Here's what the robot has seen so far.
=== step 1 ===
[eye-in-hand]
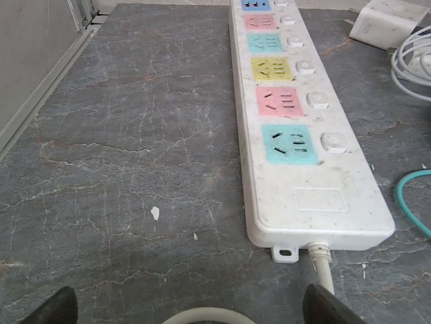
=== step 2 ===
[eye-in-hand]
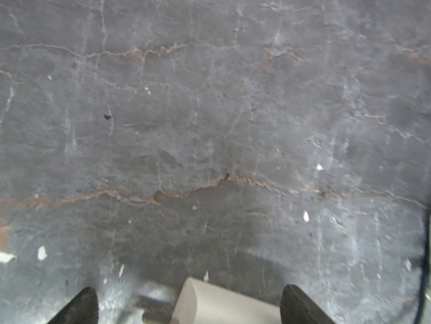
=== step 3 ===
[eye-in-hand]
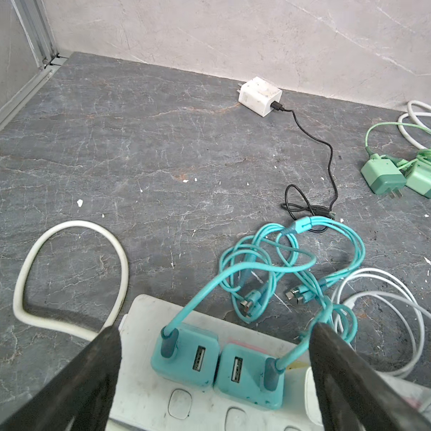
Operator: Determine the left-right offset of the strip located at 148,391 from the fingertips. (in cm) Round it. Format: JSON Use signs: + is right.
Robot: {"right_cm": -5}
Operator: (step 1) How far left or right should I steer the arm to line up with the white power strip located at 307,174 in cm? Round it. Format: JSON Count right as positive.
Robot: {"right_cm": 8}
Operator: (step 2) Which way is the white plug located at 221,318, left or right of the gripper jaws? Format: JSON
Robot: {"estimate": "right"}
